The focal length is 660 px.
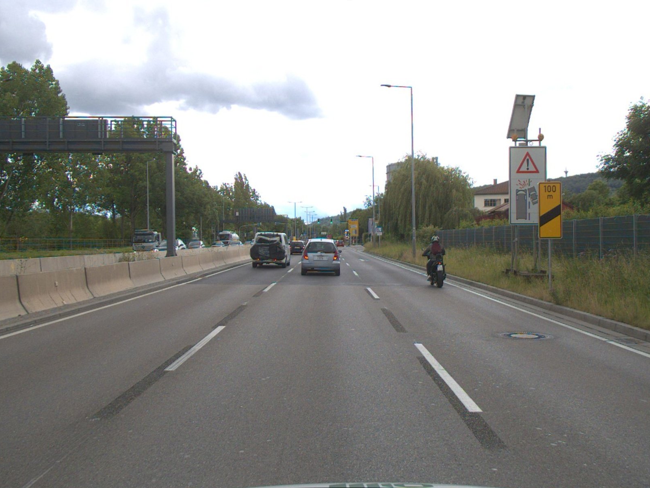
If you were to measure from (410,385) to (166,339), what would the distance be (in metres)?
4.66

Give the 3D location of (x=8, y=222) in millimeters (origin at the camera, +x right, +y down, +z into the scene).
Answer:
(-29941, -1925, 63148)

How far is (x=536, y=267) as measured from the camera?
2202 cm

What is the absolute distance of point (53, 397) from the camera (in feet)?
21.3

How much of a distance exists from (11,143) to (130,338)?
23.4 metres

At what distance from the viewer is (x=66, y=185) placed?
80243 millimetres

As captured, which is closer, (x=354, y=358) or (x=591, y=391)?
(x=591, y=391)

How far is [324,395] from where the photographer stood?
22.2 feet

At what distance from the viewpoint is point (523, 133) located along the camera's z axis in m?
22.4

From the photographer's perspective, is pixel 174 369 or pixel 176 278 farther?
pixel 176 278

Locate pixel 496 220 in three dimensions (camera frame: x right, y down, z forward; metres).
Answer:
(10.76, -1.42, 40.77)

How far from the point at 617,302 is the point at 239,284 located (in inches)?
516

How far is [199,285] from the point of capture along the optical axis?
22.2 meters

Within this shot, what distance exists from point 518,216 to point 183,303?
11614 millimetres

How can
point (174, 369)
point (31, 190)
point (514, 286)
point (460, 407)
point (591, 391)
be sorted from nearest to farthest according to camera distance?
point (460, 407), point (591, 391), point (174, 369), point (514, 286), point (31, 190)

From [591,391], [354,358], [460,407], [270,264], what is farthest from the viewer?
[270,264]

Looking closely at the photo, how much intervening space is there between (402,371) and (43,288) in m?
8.91

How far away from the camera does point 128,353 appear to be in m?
8.97

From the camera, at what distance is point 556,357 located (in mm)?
8839

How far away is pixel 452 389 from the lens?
6906 millimetres

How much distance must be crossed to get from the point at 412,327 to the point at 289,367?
434 centimetres

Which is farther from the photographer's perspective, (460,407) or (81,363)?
(81,363)

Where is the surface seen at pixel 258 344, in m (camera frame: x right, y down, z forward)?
(-0.98, 1.41, 9.73)
